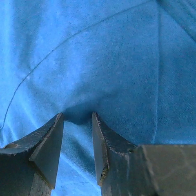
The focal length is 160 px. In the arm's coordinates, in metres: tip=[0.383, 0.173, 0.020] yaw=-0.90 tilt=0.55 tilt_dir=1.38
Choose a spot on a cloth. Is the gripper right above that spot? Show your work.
Cloth: pixel (91, 53)
Where the gripper would land: (77, 116)
Gap right in the picture ≈ 0.013 m
Gap up in the picture ≈ 0.058 m
Picture right, in the arm's axes = (cos(yaw), sin(yaw)) = (cos(-0.90), sin(-0.90)) = (0.622, -0.783)
Picture up, in the arm's axes = (-sin(yaw), cos(yaw)) = (0.783, 0.622)
Move = gap right · picture right + gap up · picture up = 0.013 · (0.622, -0.783) + 0.058 · (0.783, 0.622) = (0.054, 0.026) m
New position = tip + move = (0.383, 0.173) + (0.054, 0.026) = (0.437, 0.199) m
Distance to move = √(0.054² + 0.026²) = 0.060 m
Lined up (within 0.02 m)? 0.060 ≥ 0.02, so no
